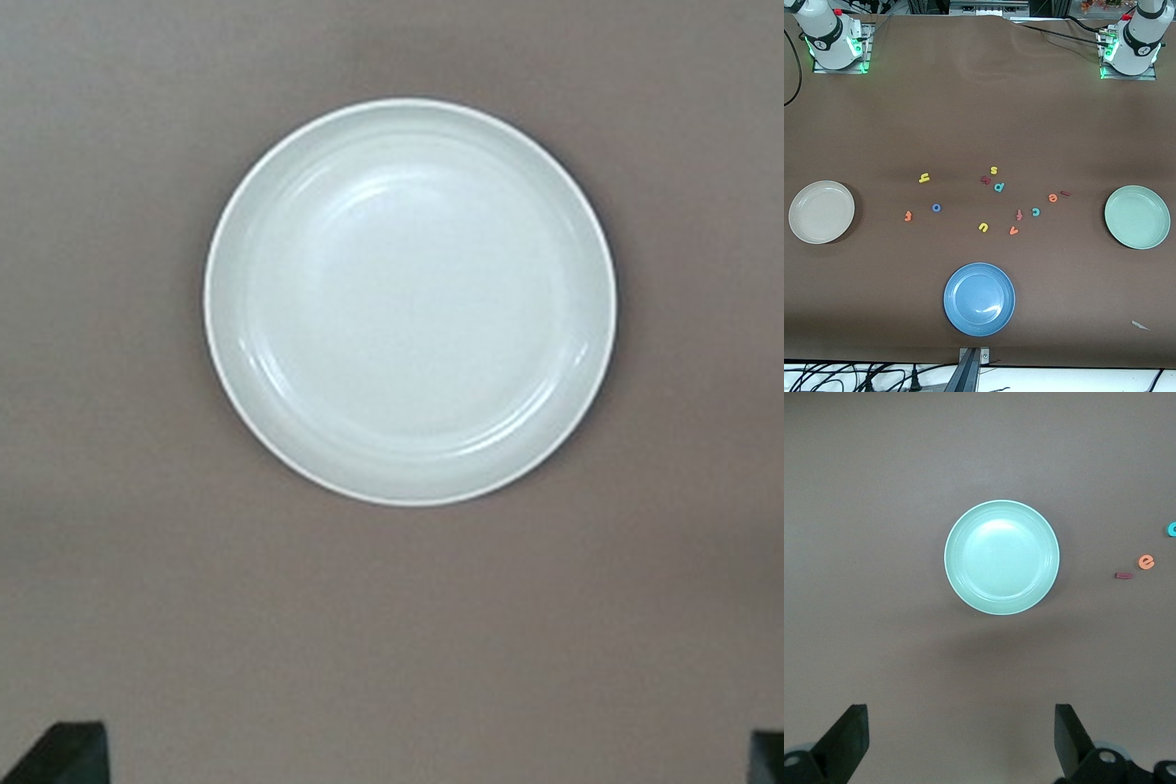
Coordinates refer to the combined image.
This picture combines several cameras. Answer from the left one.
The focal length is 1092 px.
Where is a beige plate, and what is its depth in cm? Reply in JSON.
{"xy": [411, 302], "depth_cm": 54.4}
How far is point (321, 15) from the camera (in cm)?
52.4
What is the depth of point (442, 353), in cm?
54.8
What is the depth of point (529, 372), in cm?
54.7
